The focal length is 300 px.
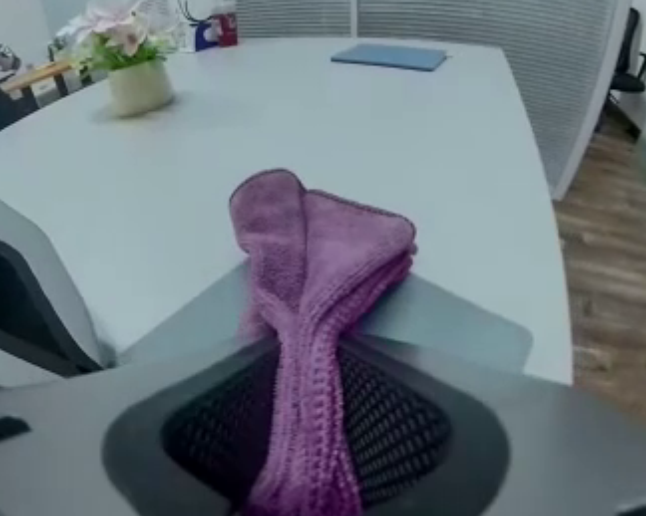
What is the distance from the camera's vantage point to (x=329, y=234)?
130mm

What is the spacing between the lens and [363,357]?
3.89 inches

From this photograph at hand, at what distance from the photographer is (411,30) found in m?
1.08

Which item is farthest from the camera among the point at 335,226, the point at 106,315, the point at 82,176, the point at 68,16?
the point at 68,16

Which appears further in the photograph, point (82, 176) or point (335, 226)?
point (82, 176)

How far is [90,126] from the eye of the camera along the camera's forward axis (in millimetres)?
392

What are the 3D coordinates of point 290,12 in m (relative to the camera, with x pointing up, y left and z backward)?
(1.221, 0.161, -1.197)

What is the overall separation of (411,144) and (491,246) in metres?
0.14

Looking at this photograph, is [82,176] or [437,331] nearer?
[437,331]

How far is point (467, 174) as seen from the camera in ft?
0.80

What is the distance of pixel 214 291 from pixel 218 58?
762mm

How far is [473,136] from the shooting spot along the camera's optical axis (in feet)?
0.95

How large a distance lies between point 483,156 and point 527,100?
4.255 ft

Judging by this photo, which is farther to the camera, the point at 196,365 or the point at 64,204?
the point at 64,204

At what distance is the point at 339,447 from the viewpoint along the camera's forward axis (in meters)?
0.10

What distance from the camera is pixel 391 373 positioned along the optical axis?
0.09 m

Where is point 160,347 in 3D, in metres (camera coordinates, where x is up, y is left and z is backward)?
(-0.049, 0.082, -0.145)

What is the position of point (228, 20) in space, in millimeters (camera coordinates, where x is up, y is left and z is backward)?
(727, 298, -729)

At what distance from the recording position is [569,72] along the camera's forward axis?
0.94 meters

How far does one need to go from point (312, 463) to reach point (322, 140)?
0.915 feet

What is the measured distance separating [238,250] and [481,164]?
225 mm

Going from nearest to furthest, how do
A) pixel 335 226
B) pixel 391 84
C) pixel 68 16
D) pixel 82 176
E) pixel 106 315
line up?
pixel 335 226
pixel 106 315
pixel 82 176
pixel 391 84
pixel 68 16

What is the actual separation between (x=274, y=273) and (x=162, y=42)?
1.384 feet
